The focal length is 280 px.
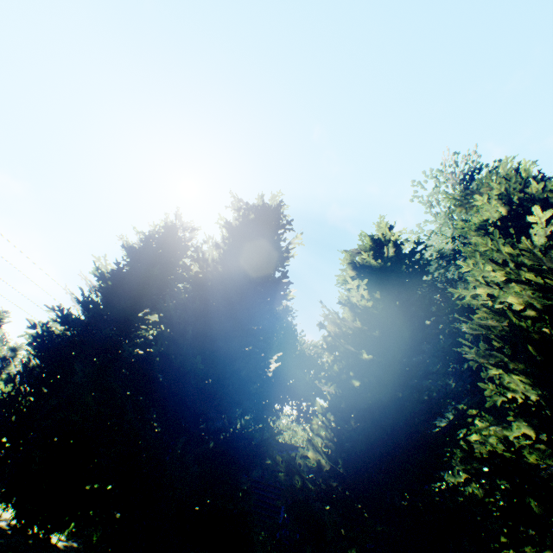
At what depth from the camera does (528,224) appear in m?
9.92

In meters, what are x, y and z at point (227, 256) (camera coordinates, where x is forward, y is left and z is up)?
(10.26, 1.81, 0.75)

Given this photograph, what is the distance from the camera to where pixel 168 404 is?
7648 millimetres

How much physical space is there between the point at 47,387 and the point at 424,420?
1061 cm

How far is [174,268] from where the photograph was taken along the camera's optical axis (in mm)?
12430

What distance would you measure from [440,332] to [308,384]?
186 inches

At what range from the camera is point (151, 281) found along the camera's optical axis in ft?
35.3

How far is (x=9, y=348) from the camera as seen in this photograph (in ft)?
234

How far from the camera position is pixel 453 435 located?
20.8ft

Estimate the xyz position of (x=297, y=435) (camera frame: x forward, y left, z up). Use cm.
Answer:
(6969, -534, -4018)

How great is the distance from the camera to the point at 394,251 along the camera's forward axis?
34.7 feet

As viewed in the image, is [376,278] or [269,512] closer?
[376,278]

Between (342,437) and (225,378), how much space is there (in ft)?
11.1

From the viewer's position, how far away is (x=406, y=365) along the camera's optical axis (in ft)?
25.6

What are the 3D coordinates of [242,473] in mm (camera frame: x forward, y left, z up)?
(7273, 898, -5194)

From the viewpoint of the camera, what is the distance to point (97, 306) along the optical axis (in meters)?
9.84

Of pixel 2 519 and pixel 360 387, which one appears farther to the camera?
pixel 2 519

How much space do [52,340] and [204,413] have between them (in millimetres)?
4966

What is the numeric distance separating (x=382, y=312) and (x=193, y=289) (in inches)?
227

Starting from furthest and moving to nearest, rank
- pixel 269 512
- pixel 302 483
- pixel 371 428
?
pixel 269 512, pixel 302 483, pixel 371 428

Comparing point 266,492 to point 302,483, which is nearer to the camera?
point 302,483

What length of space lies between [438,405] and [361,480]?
241cm

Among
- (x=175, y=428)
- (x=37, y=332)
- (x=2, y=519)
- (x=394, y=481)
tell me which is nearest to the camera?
(x=394, y=481)
